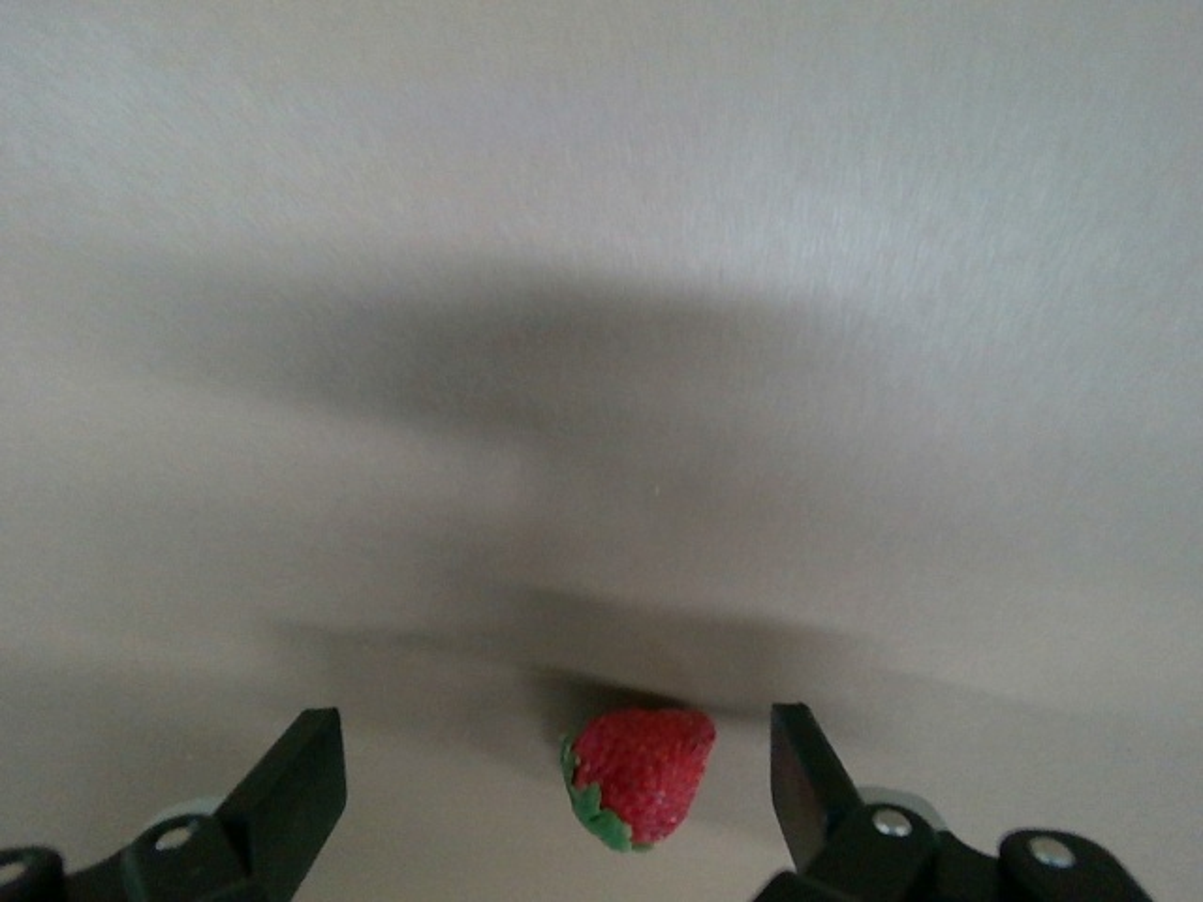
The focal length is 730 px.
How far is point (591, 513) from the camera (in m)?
0.177
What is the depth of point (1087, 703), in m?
0.170
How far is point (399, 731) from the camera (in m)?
0.198
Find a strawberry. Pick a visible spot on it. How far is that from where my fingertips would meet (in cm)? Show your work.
Where the fingertips would meet: pixel (558, 718), depth ≈ 16.4 cm
Strawberry: pixel (632, 765), depth ≈ 16.6 cm
Ahead = object depth − fingertip depth = 16.6 − 16.4 = 0.2 cm
Right of the fingertips ≈ 1.7 cm
Down from the fingertips ≈ 1.2 cm
Total distance = √(ahead² + right² + down²) = √(0.2² + 1.7² + 1.2²) = 2.1 cm
